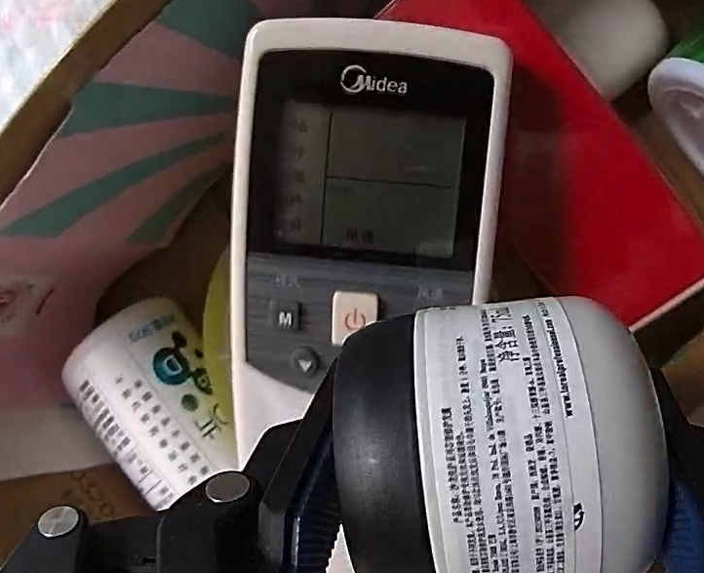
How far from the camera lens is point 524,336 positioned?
0.291ft

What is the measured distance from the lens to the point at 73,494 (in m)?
0.176

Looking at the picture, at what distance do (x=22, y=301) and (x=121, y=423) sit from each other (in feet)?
0.166

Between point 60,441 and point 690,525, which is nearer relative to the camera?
point 690,525

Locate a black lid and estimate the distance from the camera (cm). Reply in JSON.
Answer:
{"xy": [381, 466], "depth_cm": 8.3}

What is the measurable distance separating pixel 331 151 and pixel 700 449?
0.098m

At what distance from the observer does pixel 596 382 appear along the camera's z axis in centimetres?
8.1

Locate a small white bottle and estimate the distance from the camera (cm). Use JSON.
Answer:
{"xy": [148, 408], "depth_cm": 18.1}

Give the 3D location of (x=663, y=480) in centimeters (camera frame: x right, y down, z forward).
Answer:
(4.4, 3.0, 7.7)

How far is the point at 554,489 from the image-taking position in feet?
0.250

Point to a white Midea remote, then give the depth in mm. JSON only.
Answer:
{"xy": [363, 184], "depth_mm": 136}

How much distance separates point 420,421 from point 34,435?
15.5cm

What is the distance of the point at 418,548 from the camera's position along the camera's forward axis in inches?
3.18

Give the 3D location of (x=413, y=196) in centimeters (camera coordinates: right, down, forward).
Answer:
(1.4, -2.0, 13.5)

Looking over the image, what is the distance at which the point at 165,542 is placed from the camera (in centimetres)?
7.1

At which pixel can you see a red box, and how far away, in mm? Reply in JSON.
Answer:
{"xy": [597, 154], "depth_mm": 137}

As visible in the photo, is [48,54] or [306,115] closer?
[306,115]

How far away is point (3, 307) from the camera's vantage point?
0.567ft

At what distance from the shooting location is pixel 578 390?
8.1 cm

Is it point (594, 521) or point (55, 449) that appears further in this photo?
point (55, 449)

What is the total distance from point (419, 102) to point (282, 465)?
0.270ft
